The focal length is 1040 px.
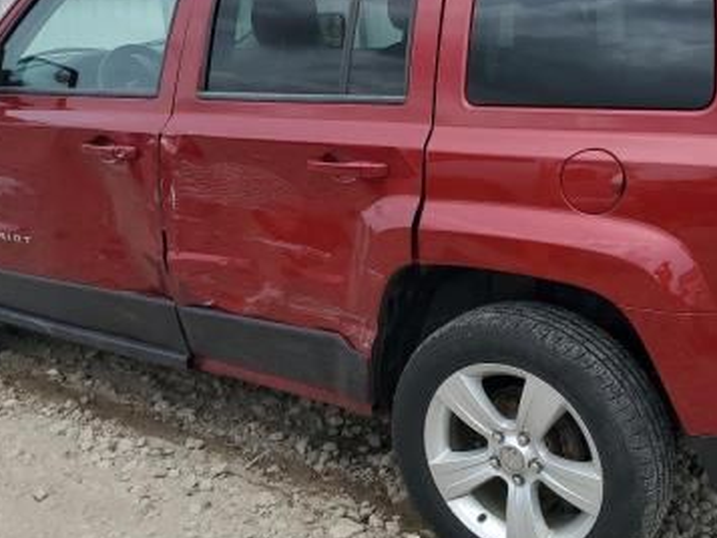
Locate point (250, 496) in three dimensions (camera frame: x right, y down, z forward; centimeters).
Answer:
(-35, 74, 346)

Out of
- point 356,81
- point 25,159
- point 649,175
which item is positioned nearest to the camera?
point 649,175

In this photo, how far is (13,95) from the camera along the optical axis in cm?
388

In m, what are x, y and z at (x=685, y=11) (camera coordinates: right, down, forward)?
(0.77, -0.61, 2.40)

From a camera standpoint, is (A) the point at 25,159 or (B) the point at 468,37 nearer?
(B) the point at 468,37

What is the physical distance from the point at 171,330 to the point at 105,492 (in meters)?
0.57

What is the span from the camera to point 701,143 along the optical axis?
2338 millimetres

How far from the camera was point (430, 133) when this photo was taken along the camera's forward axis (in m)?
2.75

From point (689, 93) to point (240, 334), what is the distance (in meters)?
1.62

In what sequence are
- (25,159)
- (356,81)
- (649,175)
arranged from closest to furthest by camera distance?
(649,175) < (356,81) < (25,159)

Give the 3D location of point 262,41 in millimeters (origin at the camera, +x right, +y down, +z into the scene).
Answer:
(-298, -706, 3198)

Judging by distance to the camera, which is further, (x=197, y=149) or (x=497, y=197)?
(x=197, y=149)

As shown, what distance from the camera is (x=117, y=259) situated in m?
3.60

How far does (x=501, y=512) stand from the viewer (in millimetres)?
2921

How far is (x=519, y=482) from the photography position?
110 inches

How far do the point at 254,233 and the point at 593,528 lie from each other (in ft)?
4.27

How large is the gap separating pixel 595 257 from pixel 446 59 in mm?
684

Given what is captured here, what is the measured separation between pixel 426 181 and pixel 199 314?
1.04m

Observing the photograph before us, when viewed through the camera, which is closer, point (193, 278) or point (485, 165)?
point (485, 165)

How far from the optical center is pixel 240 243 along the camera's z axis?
3221 millimetres

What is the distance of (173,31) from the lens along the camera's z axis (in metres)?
3.39

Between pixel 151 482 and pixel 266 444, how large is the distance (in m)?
0.43

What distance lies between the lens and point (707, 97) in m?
2.35
